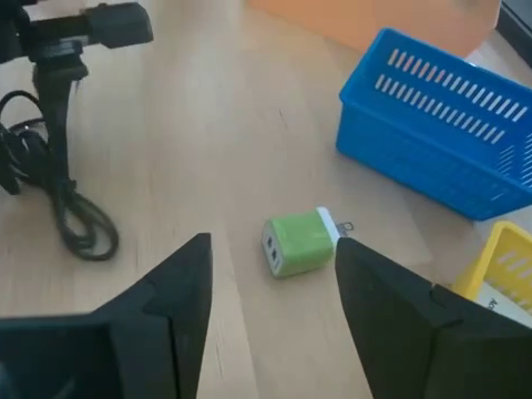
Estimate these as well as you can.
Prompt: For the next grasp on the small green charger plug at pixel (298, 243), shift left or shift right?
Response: right

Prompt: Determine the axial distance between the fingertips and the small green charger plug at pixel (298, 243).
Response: 92 millimetres

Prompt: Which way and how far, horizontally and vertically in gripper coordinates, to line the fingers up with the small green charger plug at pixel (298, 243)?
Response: right: 17 millimetres, down: 42 millimetres

